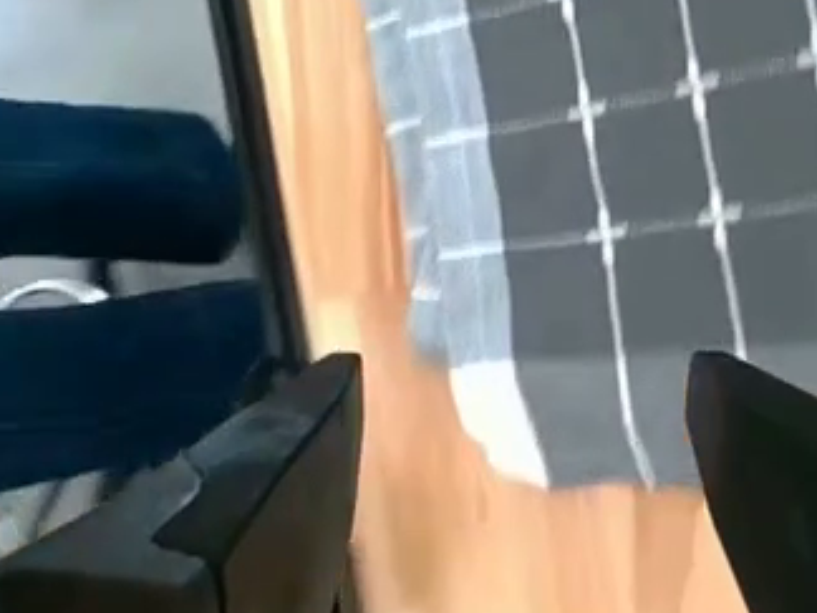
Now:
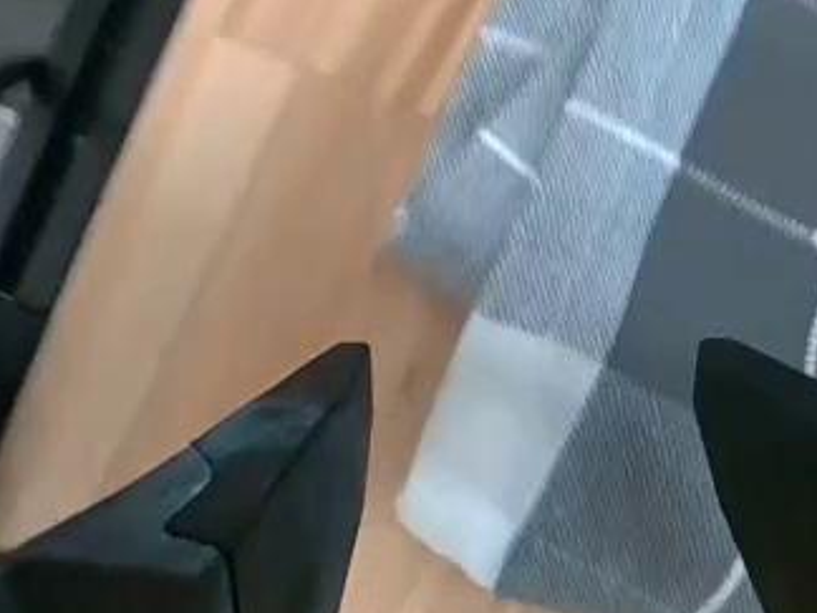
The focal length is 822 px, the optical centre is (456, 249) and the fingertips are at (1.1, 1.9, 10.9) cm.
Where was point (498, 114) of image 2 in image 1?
[421, 274]
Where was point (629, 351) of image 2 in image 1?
[524, 347]
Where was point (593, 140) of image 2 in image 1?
[456, 265]
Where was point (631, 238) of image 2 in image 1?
[500, 293]
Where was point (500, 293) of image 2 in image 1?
[454, 355]
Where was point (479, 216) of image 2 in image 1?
[431, 326]
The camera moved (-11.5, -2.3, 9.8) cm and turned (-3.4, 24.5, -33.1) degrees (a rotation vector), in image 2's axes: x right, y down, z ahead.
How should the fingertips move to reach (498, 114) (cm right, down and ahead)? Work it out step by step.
Same point in image 1: (421, 274)
Lens distortion: small
Corrected for the turn = (421, 274) rotated by (3.4, -24.5, 33.1) degrees = (65, 93)
Parallax in x = 65 - 498 = -433 px
Pixels from centre = 65 - 456 = -391 px
Depth = (focal length * move right - pixels from centre * move ahead) / parallax = (822 * (-11.5) - (-391) * 9.8) / (-433) = (-9453 - (-3831.8)) / (-433) = -5621.2 / (-433) = 13.0 cm
Right of the camera = (x - centre x) * depth / focal length = (498 - 456) * 13.0 / 822 = 0.7 cm
Down from the camera = (y - centre y) * depth / focal length = (114 - 249) * 13.0 / 822 = -2.1 cm
Offset = (right, down, depth) - fingertips = (0.7, -2.1, 13.0) - (1.1, 1.9, 10.9) = (-0.4, -4.0, 2.1) cm
Is that point where the fingertips would close? no
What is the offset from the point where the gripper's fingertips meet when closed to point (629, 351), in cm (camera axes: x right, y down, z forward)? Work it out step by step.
Same point in image 1: (524, 347)
Lens distortion: small
Corrected for the turn = (524, 347) rotated by (3.4, -24.5, 33.1) degrees = (125, 223)
Parallax in x = 125 - 629 = -504 px
Pixels from centre = 125 - 456 = -331 px
Depth = (focal length * move right - pixels from centre * move ahead) / parallax = (822 * (-11.5) - (-331) * 9.8) / (-504) = (-9453 - (-3243.8)) / (-504) = -6209.2 / (-504) = 12.3 cm
Right of the camera = (x - centre x) * depth / focal length = (629 - 456) * 12.3 / 822 = 2.6 cm
Down from the camera = (y - centre y) * depth / focal length = (351 - 249) * 12.3 / 822 = 1.5 cm
Offset = (right, down, depth) - fingertips = (2.6, 1.5, 12.3) - (1.1, 1.9, 10.9) = (1.5, -0.4, 1.4) cm
Is that point where the fingertips would close? maybe
